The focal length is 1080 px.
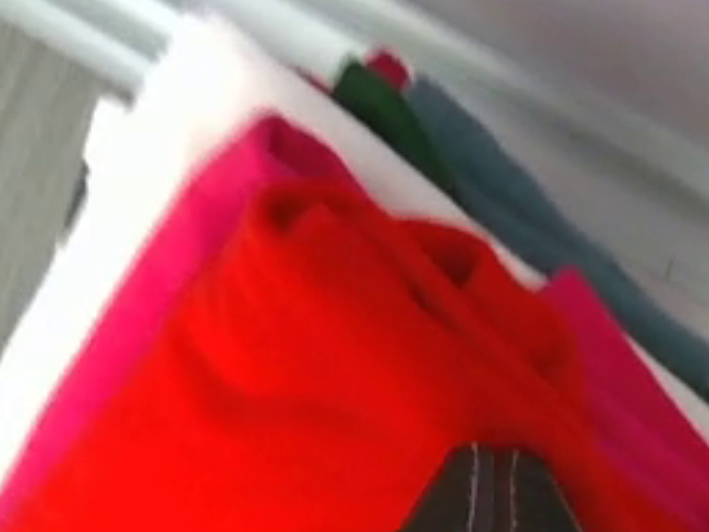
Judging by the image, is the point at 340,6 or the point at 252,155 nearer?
the point at 252,155

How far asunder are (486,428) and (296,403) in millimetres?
31

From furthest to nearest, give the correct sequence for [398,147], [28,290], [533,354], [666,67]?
1. [28,290]
2. [666,67]
3. [398,147]
4. [533,354]

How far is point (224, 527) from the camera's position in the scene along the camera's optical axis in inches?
6.85

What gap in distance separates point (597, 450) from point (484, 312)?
0.098ft

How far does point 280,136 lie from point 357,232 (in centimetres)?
2.7

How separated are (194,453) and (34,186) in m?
0.215

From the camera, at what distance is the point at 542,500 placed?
11.8 cm

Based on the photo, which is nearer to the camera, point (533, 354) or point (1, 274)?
point (533, 354)

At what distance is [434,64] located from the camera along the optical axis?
36.5cm

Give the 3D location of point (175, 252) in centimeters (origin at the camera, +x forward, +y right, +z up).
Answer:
(19.8, -3.1, 0.2)

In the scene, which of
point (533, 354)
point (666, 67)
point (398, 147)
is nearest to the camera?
point (533, 354)

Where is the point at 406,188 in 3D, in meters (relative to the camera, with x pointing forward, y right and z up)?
(0.203, 0.010, 0.014)

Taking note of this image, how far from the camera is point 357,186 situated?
19.5 cm

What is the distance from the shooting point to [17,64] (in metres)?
0.372

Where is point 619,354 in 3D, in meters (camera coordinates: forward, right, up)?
(0.184, 0.046, -0.015)

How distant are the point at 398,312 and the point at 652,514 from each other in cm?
5.0

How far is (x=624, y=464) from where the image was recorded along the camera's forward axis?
0.565ft

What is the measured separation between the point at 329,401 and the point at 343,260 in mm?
22

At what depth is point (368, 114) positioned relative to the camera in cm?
21.9

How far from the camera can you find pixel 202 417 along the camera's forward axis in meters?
0.178

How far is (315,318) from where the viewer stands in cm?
17.1
